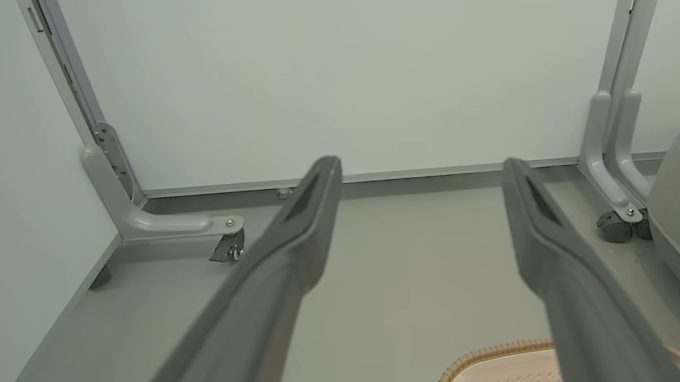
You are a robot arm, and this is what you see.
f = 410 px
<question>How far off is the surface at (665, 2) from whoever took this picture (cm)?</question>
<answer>approx. 62.2 cm</answer>
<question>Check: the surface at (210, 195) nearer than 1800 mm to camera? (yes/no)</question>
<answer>yes</answer>
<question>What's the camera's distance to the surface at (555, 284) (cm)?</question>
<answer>approx. 7.5 cm</answer>
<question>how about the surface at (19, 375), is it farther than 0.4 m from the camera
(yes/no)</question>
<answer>yes</answer>
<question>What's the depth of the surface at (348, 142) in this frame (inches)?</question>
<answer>approx. 32.3 in</answer>
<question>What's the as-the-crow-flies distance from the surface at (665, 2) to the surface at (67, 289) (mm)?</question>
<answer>approx. 1108 mm</answer>
